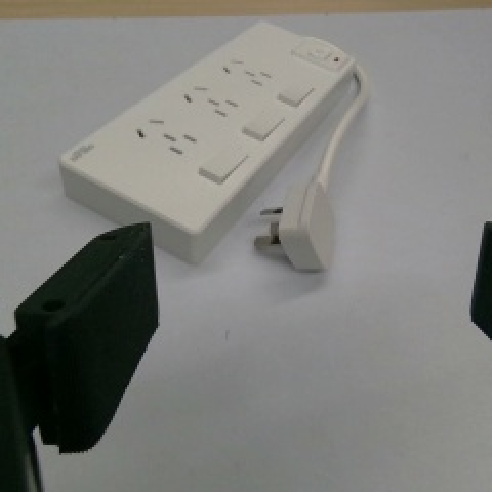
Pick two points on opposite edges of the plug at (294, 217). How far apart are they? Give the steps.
Real size ≈ 3.9 cm
Endpoints: (294, 187), (294, 265)
Size in pixels = 265 − 187 = 78 px
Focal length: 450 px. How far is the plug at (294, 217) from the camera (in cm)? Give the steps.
Depth = focal length × real size / size in pixels = 450 × 3.9 / 78 = 22.5 cm
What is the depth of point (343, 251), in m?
0.242
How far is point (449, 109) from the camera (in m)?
0.356
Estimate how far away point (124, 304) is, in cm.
8.6
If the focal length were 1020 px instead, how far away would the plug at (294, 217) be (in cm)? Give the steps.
Depth = focal length × real size / size in pixels = 1020 × 3.9 / 78 = 51.0 cm
